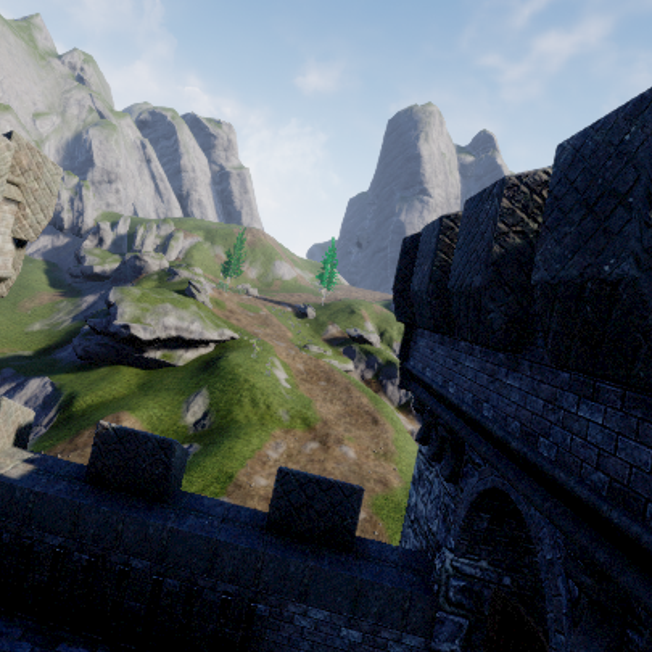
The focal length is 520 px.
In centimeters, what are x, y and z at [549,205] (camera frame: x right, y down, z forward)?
(178, -99, 429)

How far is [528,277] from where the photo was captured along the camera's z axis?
5576 mm

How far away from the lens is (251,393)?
4364 cm

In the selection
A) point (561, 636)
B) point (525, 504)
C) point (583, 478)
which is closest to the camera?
point (583, 478)

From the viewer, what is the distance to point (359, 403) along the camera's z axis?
48584 millimetres

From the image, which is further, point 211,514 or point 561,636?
point 211,514

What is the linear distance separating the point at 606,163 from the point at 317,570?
6533 mm

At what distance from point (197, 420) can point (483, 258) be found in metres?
38.7

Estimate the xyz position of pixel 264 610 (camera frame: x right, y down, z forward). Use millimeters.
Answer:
(-925, 3962, 7860)

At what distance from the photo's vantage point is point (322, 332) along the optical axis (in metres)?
70.5

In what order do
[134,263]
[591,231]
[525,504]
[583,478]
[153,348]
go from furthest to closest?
[134,263] > [153,348] > [525,504] > [583,478] > [591,231]

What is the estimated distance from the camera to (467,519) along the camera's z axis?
7694 millimetres

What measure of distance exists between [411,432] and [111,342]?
1210 inches

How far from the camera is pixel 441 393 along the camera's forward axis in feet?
26.3

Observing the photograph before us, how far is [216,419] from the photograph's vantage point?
136 ft

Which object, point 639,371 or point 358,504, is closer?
point 639,371

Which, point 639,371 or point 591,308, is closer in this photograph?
point 639,371

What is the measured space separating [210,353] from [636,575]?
49791mm

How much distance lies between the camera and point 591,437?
13.8 feet

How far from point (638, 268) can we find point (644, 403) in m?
1.03

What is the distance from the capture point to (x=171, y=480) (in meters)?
8.51

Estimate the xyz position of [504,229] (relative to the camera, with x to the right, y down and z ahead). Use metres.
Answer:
(1.84, -1.04, 5.54)

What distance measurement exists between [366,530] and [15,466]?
2679 centimetres
